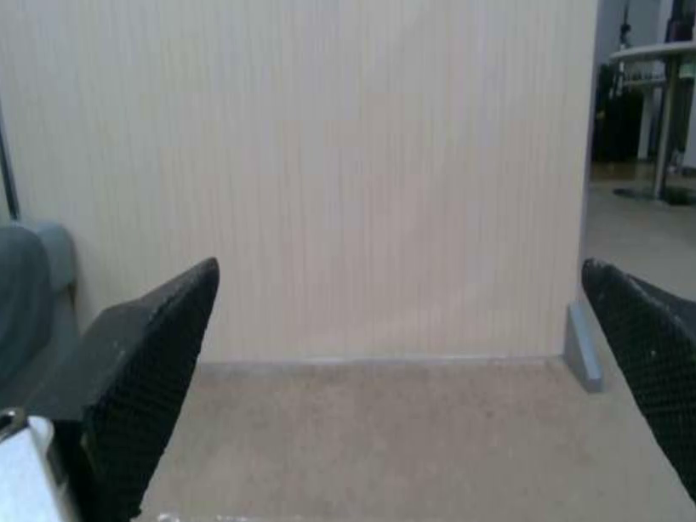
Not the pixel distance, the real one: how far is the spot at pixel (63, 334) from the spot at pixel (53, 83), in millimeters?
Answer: 433
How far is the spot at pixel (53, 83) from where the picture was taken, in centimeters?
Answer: 94.0
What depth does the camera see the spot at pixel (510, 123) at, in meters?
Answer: 0.900
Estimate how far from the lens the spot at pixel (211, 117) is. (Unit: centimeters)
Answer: 93.7
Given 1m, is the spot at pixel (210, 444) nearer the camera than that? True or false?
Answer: true
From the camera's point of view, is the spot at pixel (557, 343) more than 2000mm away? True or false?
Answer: false
